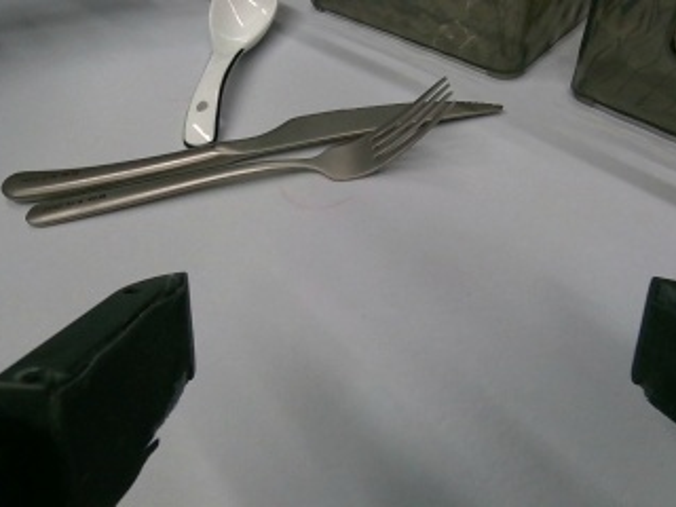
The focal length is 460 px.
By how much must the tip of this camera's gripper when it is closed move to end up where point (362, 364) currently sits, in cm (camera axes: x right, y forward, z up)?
(-0.8, 3.1, -2.8)

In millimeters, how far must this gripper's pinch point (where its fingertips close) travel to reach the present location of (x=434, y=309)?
42

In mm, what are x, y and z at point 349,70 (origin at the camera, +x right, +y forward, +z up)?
(6, 237, 94)

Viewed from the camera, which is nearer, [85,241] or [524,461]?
[524,461]

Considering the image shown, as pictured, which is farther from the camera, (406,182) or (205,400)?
(406,182)

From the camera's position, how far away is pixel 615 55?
0.564 ft

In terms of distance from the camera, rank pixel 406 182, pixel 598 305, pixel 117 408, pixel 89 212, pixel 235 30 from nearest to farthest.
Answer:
1. pixel 117 408
2. pixel 598 305
3. pixel 406 182
4. pixel 89 212
5. pixel 235 30

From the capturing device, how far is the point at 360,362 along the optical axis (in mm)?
143

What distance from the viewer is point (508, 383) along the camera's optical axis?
13.0 centimetres

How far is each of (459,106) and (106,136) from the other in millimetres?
177

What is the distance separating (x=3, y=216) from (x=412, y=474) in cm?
21.1

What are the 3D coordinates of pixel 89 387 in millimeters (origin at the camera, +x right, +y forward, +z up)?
(-31, 58, -17)

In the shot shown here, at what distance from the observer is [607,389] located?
0.405ft

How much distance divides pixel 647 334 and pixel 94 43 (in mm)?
349

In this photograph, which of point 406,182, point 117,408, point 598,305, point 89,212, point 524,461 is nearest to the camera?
point 117,408

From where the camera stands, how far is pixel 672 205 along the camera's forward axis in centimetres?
15.4

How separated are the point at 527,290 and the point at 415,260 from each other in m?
0.04

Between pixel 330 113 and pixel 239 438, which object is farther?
pixel 330 113

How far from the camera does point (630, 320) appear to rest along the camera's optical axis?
133 millimetres

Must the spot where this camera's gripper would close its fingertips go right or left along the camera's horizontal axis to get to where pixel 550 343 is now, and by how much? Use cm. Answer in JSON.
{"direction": "right", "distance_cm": 4.8}

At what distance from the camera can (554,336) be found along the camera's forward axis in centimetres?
13.5

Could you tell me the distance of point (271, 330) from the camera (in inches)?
6.14

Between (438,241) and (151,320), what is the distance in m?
0.11

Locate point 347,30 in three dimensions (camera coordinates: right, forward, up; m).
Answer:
(0.006, 0.261, 0.127)

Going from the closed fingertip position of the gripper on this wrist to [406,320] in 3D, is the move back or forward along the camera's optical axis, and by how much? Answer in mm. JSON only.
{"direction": "forward", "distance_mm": 37}

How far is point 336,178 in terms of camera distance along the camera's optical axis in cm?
19.1

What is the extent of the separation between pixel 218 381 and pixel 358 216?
0.08 meters
